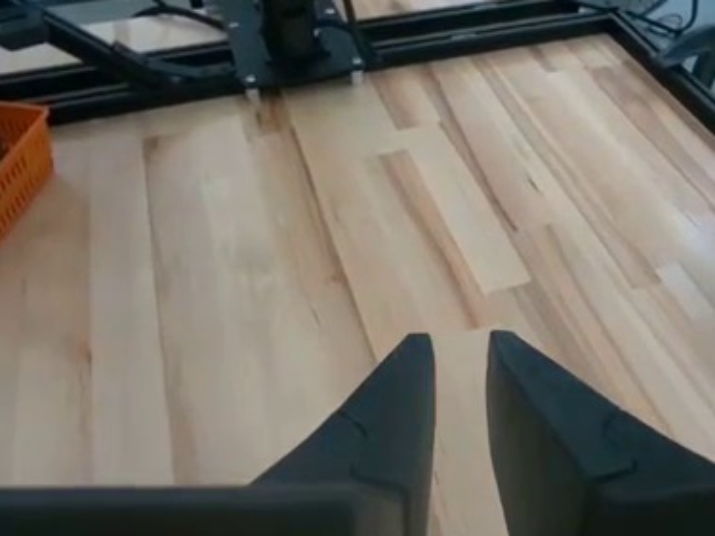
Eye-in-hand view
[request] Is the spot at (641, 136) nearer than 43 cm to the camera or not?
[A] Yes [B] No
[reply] [B] No
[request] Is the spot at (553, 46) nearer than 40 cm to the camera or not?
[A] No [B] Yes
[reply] [A] No
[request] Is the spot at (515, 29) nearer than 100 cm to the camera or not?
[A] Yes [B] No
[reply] [A] Yes
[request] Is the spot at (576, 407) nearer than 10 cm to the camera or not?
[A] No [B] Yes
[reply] [B] Yes
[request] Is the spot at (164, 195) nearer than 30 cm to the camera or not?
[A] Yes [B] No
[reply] [B] No
